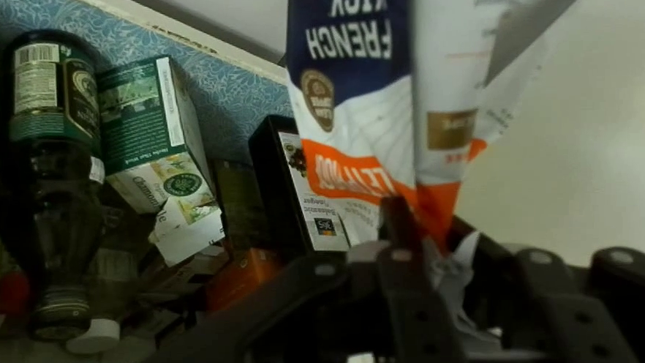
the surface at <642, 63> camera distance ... 482 millimetres
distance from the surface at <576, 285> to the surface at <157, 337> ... 549 millimetres
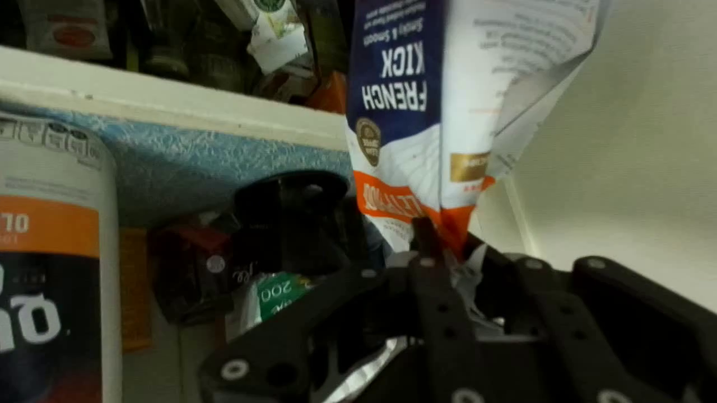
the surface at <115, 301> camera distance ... 240 millimetres
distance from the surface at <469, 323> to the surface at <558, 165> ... 457 millimetres
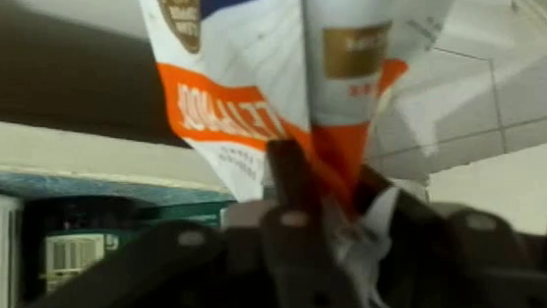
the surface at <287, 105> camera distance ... 152 millimetres
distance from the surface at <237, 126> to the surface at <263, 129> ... 7 millimetres
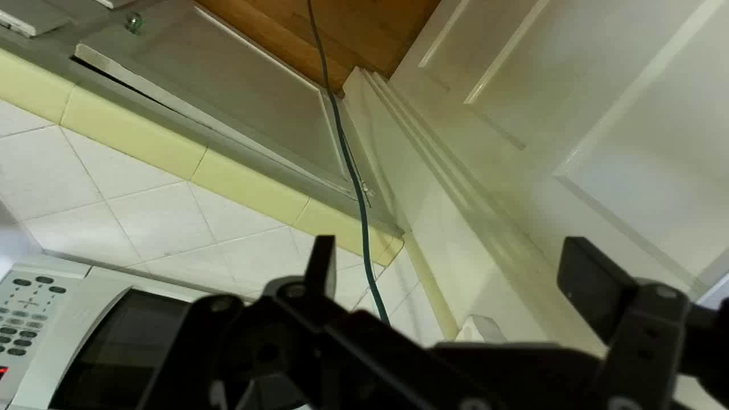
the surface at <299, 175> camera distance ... 669 millimetres
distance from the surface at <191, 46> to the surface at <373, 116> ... 464 millimetres
